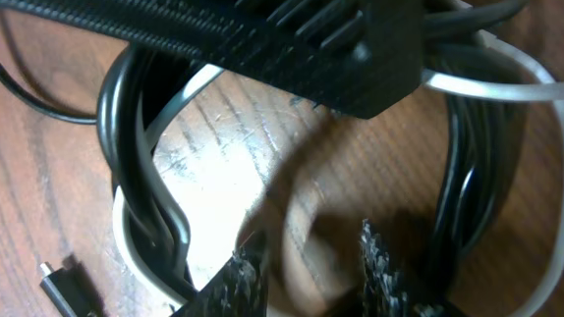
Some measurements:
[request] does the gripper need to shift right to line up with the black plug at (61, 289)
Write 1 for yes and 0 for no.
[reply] 0
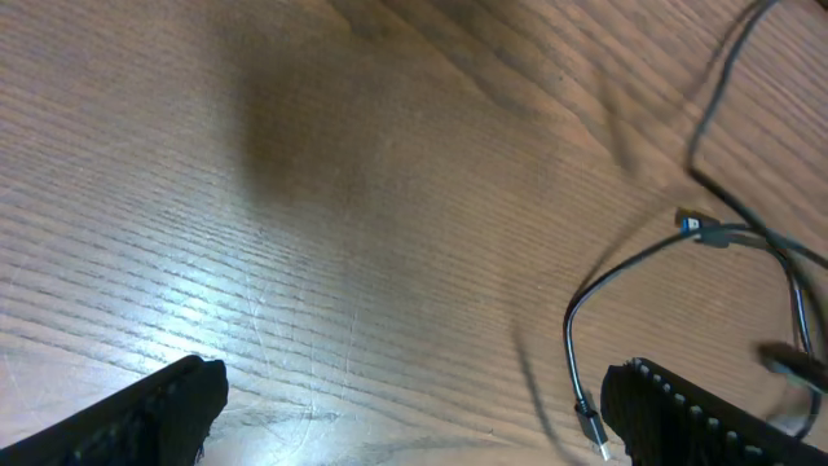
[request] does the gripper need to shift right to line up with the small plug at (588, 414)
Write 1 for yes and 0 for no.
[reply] 1
